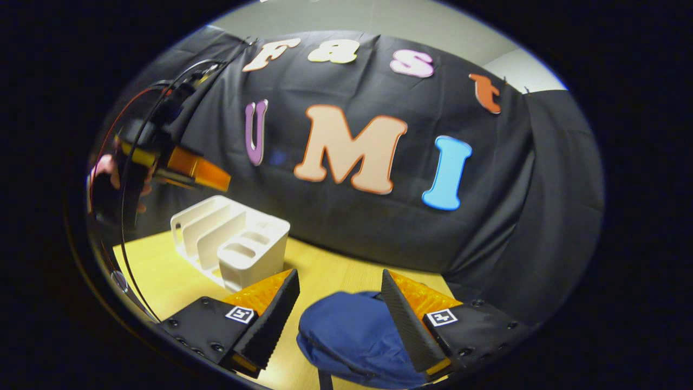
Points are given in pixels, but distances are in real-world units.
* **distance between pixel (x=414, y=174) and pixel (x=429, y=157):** 8.7 centimetres
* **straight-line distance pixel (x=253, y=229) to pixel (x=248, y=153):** 38.0 centimetres
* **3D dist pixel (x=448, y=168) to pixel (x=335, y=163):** 40.5 centimetres
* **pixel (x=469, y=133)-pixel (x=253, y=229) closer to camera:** pixel (x=253, y=229)
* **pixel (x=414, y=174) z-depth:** 56.6 centimetres
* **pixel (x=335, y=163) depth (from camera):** 59.5 centimetres
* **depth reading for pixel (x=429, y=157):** 54.2 centimetres
